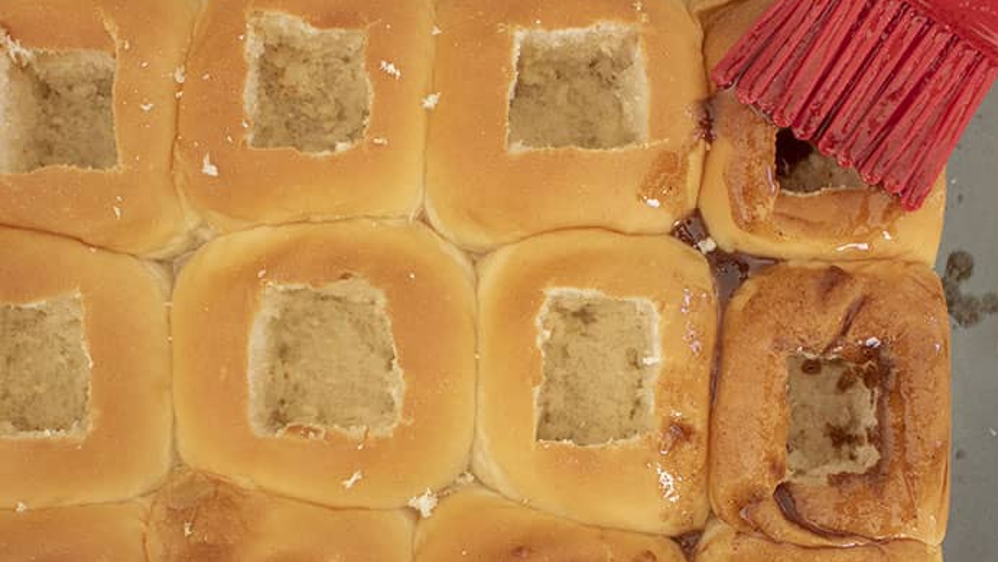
the bread roll at (327, 360) camera range ... 292 mm
distance from the bread roll at (327, 360) to the red brush bristles at (860, 75) ... 124 mm
depth at the red brush bristles ... 275 mm
